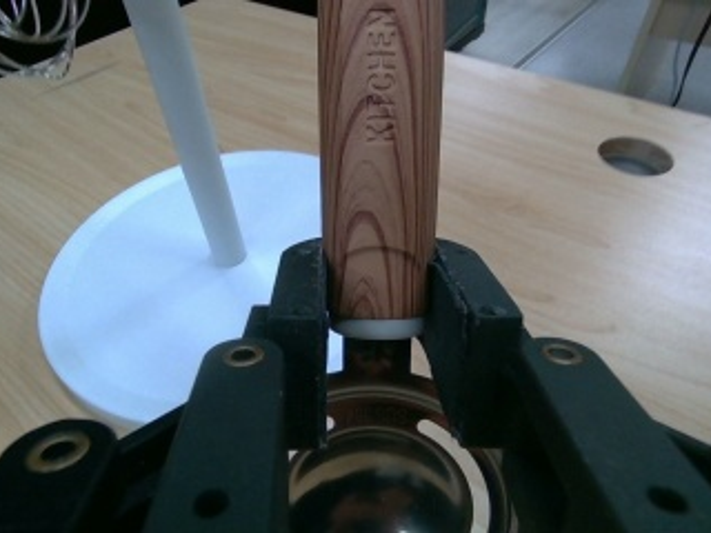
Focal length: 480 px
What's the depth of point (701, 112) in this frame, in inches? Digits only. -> 64.8
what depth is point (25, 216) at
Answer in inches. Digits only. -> 12.8
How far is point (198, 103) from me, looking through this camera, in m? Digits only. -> 0.207
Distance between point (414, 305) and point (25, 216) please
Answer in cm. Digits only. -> 33.3
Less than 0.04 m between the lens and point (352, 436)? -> No.
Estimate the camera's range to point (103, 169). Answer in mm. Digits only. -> 361
